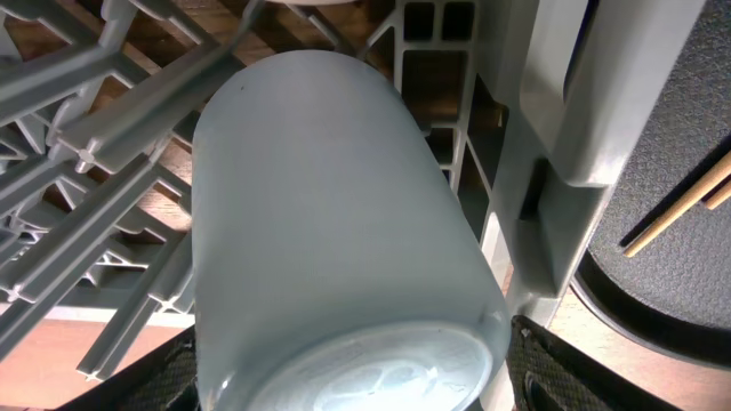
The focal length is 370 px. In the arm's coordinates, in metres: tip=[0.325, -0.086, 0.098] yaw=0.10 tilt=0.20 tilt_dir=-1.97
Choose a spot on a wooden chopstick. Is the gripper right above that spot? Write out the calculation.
Wooden chopstick: pixel (653, 232)
Where the gripper would land: (385, 156)
Error right in the picture ≈ 0.140 m
Error up in the picture ≈ -0.038 m
Picture right, in the arm's axes = (cos(yaw), sin(yaw)) = (cos(0.10), sin(0.10)) = (0.995, 0.100)
Picture up, in the arm's axes = (-sin(yaw), cos(yaw)) = (-0.100, 0.995)
Move = error right × picture right + error up × picture up = 0.140 × (0.995, 0.100) + (-0.038) × (-0.100, 0.995) = (0.143, -0.024) m
Target = tip + move = (0.325, -0.086) + (0.143, -0.024) = (0.468, -0.110) m
Length of the move = √(0.143² + (-0.024)²) = 0.145 m
Lined up (within 0.02 m)? 0.145 ≥ 0.02, so no
